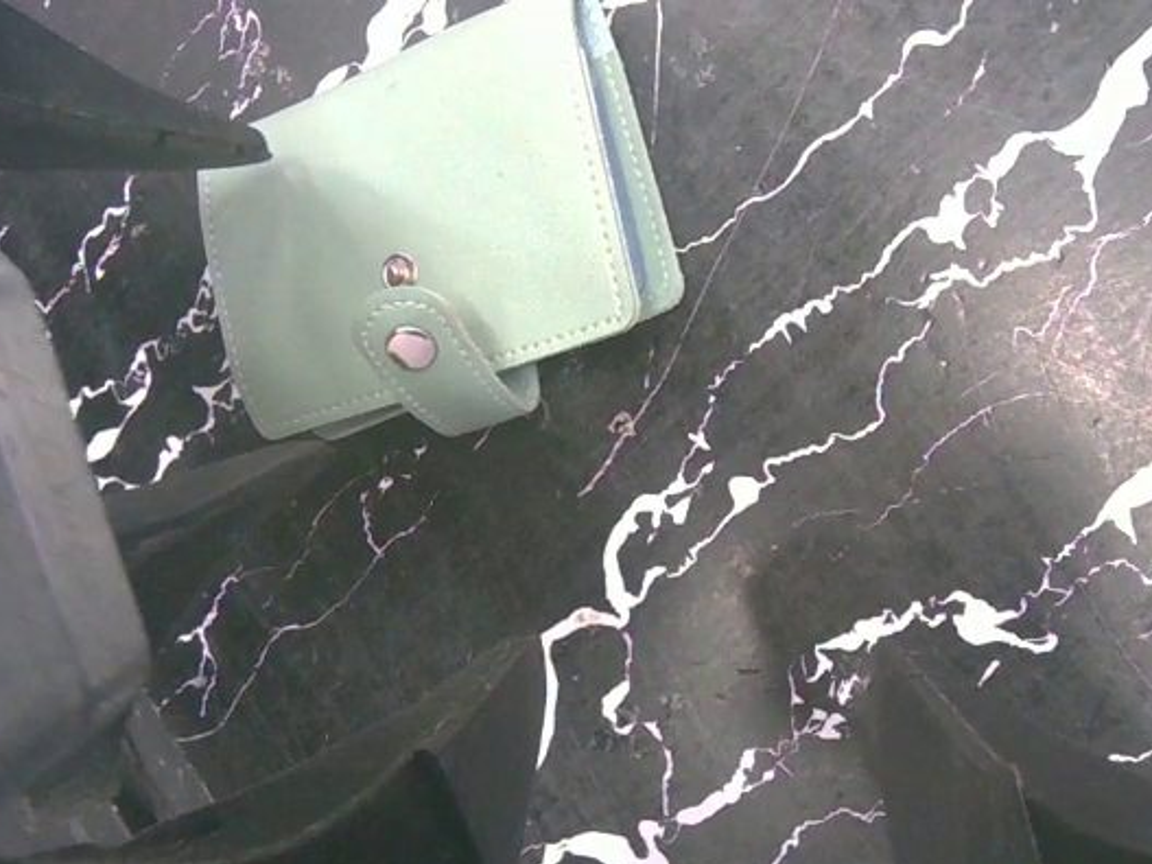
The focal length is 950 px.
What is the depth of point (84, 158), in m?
0.173
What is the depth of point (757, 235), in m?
0.202
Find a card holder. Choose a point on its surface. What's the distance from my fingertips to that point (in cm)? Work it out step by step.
Where the fingertips would meet: at (706, 656), depth ≈ 14.9 cm
Card holder: at (442, 235), depth ≈ 20.1 cm
Forward = object depth - fingertip depth = 20.1 - 14.9 = 5.2 cm
Right of the fingertips ≈ -5.7 cm
Down from the fingertips ≈ -8.3 cm
Distance = √(forward² + right² + down²) = √(5.2² + (-5.7)² + (-8.3)²) = 11.3 cm
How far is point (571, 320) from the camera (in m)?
0.195
